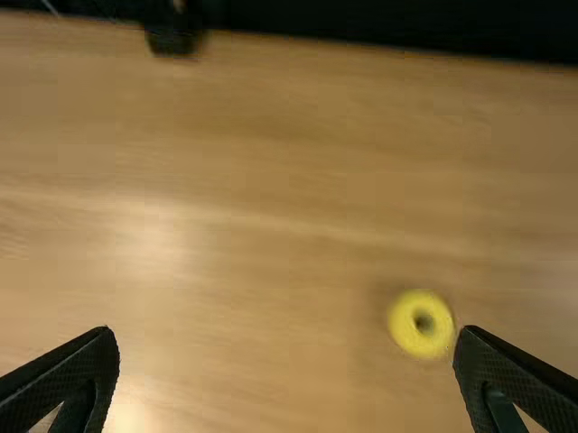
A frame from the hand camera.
Not the pixel distance, the real one: how far is the spot at 191,282 from the spot at 303,205, in centimeters?
Around 11.9cm, point to point.
which one is more distant the spot at 412,292 or the spot at 472,389
The spot at 412,292 is more distant.
So how far is the spot at 412,292 from the spot at 472,389, in centimeters?
Around 19.4cm.
